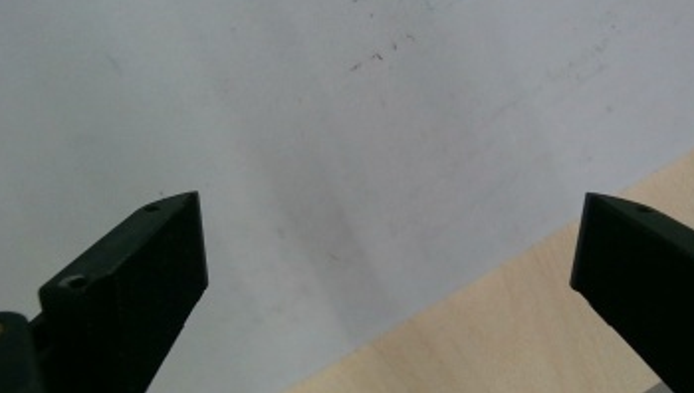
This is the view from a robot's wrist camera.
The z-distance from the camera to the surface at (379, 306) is 8in.
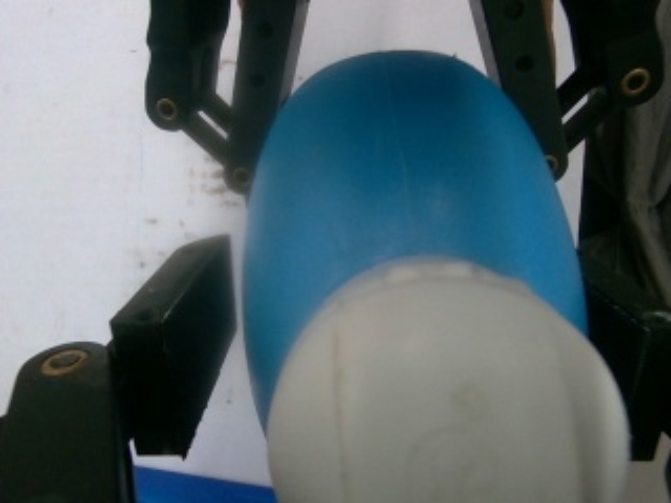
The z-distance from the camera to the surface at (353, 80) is 3in.
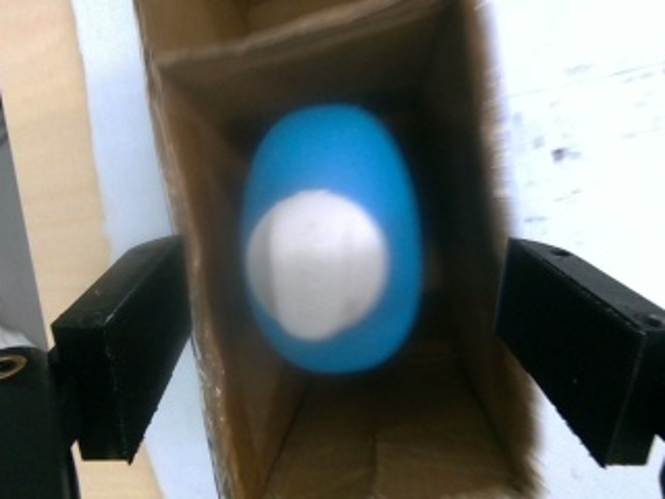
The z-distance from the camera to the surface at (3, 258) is 41in.
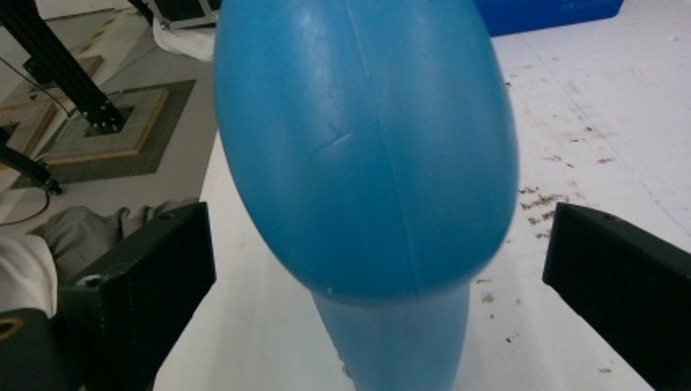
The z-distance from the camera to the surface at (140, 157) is 54in.
